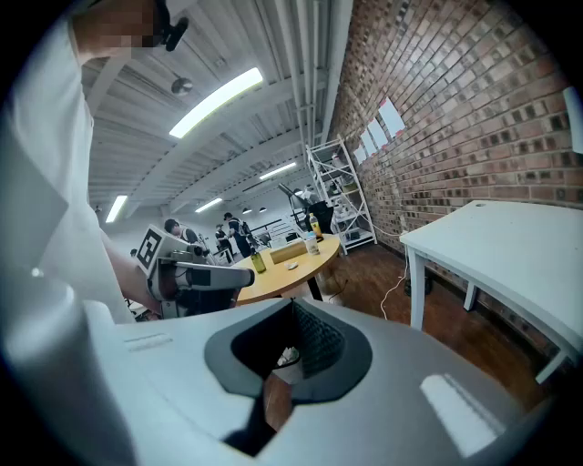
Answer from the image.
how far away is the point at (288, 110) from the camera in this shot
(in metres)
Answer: 2.32 metres.
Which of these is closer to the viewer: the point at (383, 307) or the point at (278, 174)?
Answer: The point at (383, 307).
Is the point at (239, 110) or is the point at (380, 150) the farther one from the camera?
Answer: The point at (239, 110).
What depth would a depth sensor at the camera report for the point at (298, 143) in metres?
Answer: 3.27 metres.
